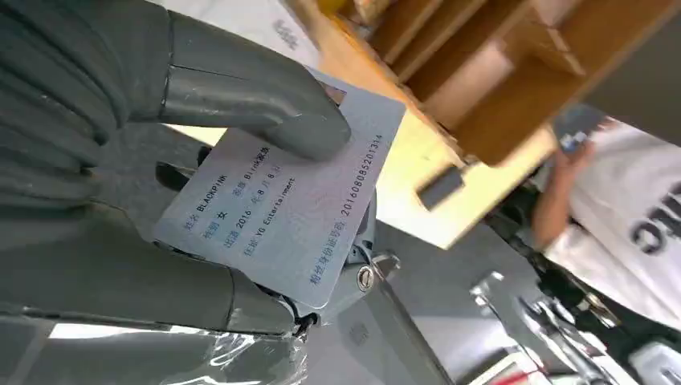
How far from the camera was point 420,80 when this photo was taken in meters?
0.28

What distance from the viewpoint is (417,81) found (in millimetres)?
277

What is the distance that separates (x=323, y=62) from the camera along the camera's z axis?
1.028ft

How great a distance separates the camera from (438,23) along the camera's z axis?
0.24 m

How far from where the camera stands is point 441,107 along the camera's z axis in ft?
1.04

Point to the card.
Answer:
[283,215]

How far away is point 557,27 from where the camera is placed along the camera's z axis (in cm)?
29.9

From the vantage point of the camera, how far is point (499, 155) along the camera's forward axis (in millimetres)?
293

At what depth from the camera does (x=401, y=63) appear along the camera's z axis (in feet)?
0.82
